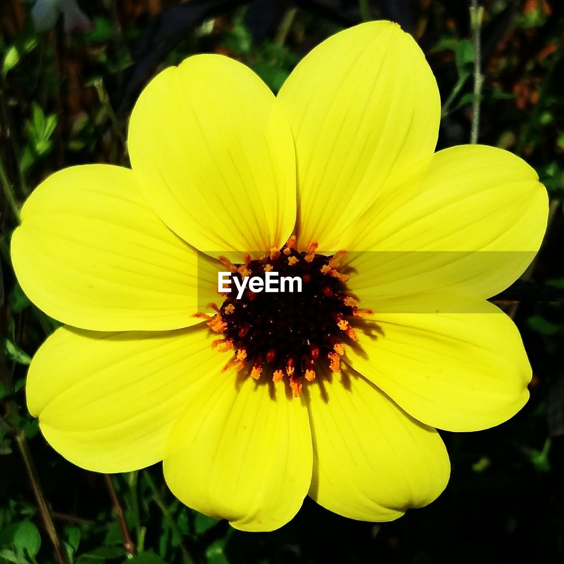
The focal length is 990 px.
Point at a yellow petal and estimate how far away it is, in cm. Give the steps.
Position in the image: (358, 126)
Edges: (322, 250), (388, 23)
Span in the image = sqrt((388 - 322)**2 + (250 - 23)**2) = 236 px
True span ~ 3.3 cm
Depth = focal length * true span / span in the image = 990 * 3.3 / 236 = 13.8 cm
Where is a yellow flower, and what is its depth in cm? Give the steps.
Position in the image: (284, 349)
Edges: (28, 384), (545, 191)
Span in the image = sqrt((545 - 28)**2 + (384 - 191)**2) = 552 px
True span ~ 7.8 cm
Depth = focal length * true span / span in the image = 990 * 7.8 / 552 = 14.0 cm
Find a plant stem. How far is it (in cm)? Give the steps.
Position in the image: (40, 497)
Edges: (18, 433), (63, 563)
Span in the image = sqrt((63 - 18)**2 + (563 - 433)**2) = 138 px
True span ~ 2.0 cm
Depth = focal length * true span / span in the image = 990 * 2.0 / 138 = 14.3 cm
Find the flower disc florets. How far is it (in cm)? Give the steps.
Position in the image: (288, 317)
Edges: (225, 366), (345, 275)
Span in the image = sqrt((345 - 225)**2 + (366 - 275)**2) = 151 px
True span ~ 2.3 cm
Depth = focal length * true span / span in the image = 990 * 2.3 / 151 = 15.1 cm
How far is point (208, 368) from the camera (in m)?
0.147
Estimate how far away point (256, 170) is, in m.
0.139
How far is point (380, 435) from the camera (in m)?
0.144
